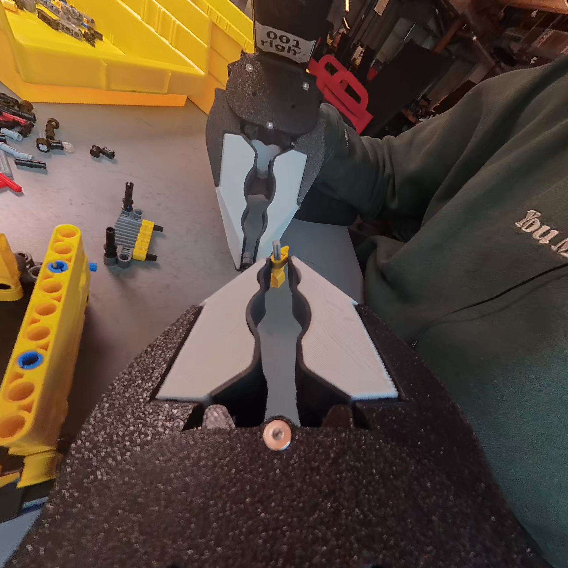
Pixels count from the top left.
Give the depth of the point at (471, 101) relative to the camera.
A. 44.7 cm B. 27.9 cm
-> B. 27.9 cm
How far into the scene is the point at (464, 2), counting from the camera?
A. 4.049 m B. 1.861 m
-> A. 4.049 m
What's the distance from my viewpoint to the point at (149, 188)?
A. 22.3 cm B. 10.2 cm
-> A. 22.3 cm
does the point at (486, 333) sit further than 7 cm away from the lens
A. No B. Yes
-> B. Yes
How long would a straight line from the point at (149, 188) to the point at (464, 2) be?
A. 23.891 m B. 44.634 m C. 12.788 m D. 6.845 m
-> D. 6.845 m
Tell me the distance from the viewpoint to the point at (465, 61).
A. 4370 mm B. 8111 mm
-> A. 4370 mm
